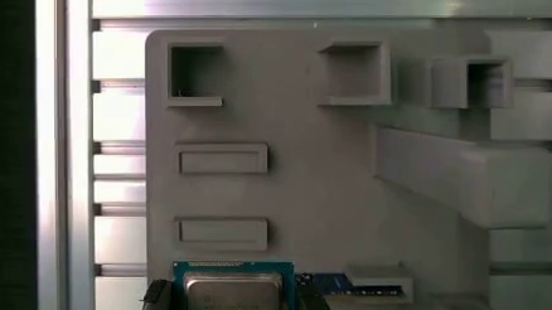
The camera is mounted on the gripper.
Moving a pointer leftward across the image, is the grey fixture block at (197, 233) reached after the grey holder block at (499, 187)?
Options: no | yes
yes

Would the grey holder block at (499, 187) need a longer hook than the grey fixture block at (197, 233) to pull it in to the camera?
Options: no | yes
no

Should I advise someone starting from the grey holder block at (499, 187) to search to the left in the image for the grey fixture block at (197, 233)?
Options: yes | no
yes

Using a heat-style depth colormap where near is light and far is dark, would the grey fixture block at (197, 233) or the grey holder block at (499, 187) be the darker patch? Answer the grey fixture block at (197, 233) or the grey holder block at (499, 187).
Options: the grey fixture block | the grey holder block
the grey fixture block

